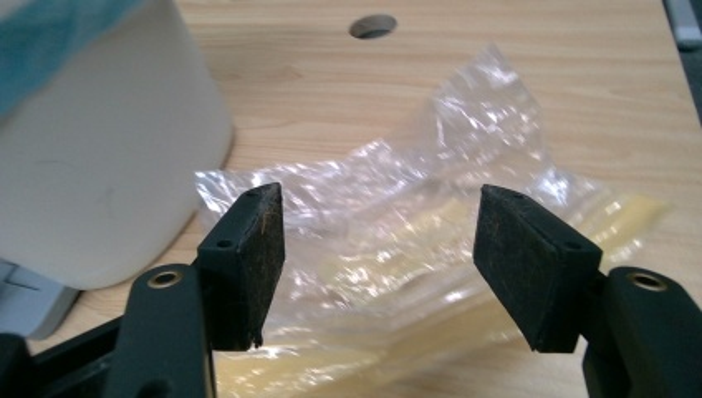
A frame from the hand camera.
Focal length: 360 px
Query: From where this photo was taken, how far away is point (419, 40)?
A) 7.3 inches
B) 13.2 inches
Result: B)
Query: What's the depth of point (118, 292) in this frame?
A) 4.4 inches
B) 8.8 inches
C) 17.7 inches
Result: B)
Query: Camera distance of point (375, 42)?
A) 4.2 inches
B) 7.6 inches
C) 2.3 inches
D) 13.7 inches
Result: D)
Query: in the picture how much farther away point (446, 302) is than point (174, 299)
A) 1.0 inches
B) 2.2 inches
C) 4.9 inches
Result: C)
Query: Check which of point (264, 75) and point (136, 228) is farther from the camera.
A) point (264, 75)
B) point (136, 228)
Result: A)
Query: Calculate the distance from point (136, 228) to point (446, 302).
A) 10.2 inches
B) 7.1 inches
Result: B)
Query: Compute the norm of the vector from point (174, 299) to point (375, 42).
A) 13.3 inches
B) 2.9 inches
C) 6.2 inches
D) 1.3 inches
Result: A)
